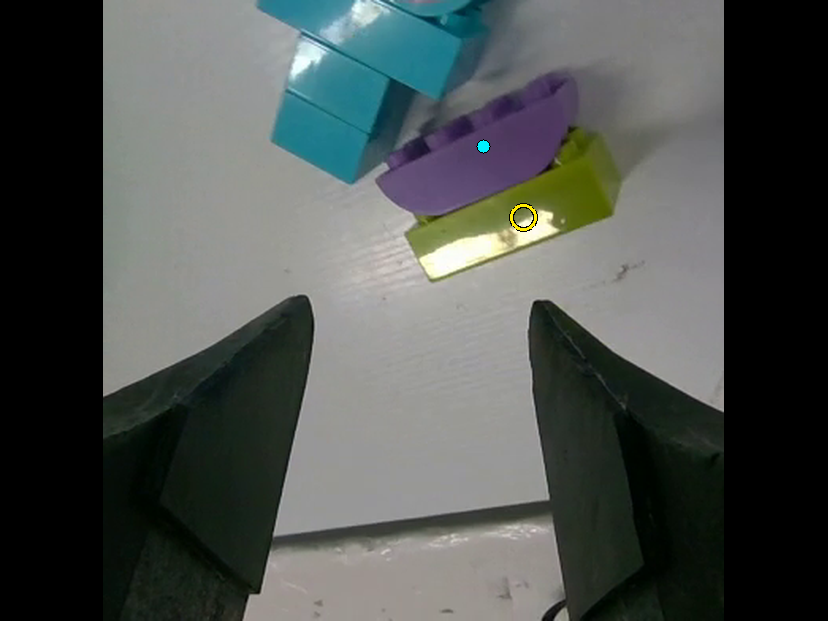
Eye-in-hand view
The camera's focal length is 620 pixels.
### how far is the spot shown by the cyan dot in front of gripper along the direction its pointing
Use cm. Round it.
~5 cm

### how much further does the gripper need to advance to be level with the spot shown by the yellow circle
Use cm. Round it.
~4 cm

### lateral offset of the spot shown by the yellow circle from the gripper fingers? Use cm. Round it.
right by 3 cm

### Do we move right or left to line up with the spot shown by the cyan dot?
right

